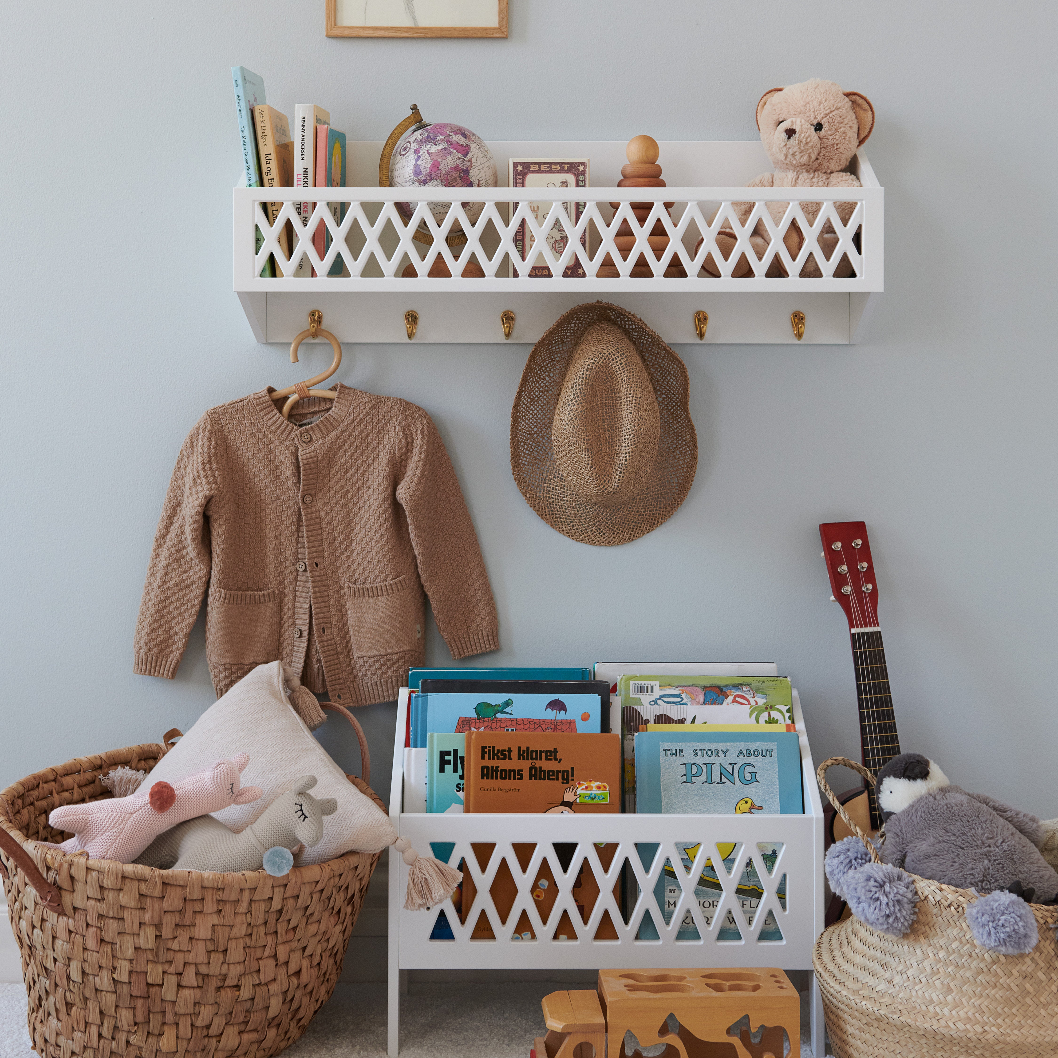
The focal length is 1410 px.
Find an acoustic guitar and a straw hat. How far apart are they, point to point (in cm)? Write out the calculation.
Acoustic guitar: at (866, 668), depth ≈ 170.1 cm
Straw hat: at (602, 426), depth ≈ 166.0 cm
Difference across the image ≈ 43.0 cm
Depth difference = 170.1 − 166.0 = 4.1 cm
Distance = √(difference across the image² + depth difference²) = √(43.0² + 4.1²) = 43.2 cm
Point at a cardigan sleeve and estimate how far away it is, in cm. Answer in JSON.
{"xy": [177, 559], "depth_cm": 171.9}
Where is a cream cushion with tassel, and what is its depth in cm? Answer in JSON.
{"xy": [290, 761], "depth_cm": 154.4}
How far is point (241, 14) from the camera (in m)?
1.735
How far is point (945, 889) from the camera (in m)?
1.413
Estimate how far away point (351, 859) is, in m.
1.483
